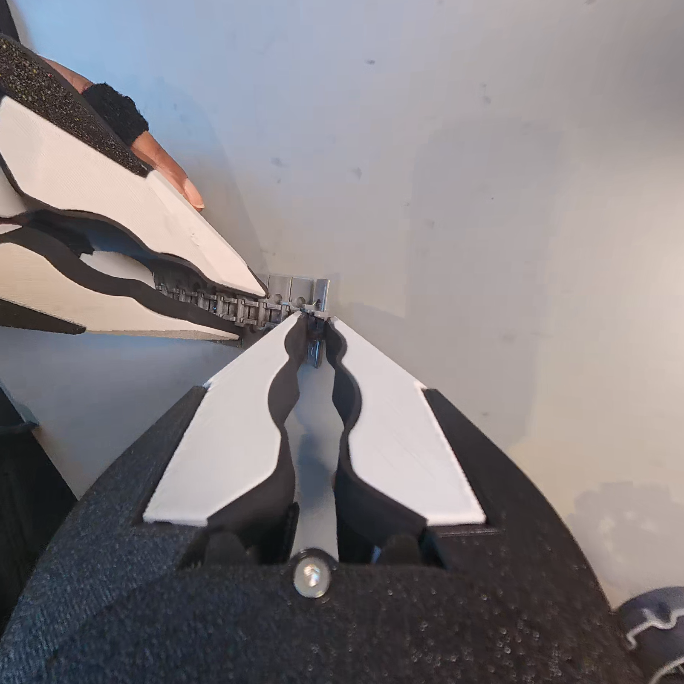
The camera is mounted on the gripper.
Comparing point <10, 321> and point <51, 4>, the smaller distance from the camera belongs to point <10, 321>.
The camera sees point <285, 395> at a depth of 10.1 cm.
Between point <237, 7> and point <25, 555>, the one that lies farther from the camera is point <25, 555>.
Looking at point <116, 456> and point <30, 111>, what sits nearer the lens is point <30, 111>.
